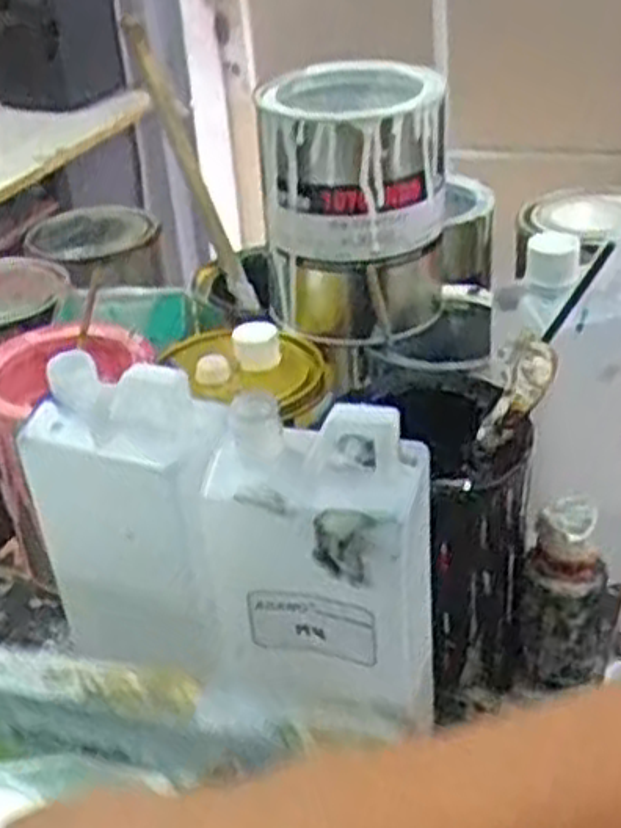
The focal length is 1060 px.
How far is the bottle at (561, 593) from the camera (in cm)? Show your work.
Endpoints: (576, 496), (554, 690)
Actual size ≈ 10.6 cm
Size in the image = √((576 - 554)² + (690 - 496)²) = 195 px
Depth = focal length × actual size / size in the image = 1060 × 10.6 / 195 = 57.6 cm
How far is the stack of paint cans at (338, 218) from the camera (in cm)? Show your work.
Endpoints: (349, 61), (349, 344)
Actual size ≈ 16.8 cm
Size in the image = 344 - 61 = 283 px
Depth = focal length × actual size / size in the image = 1060 × 16.8 / 283 = 62.9 cm
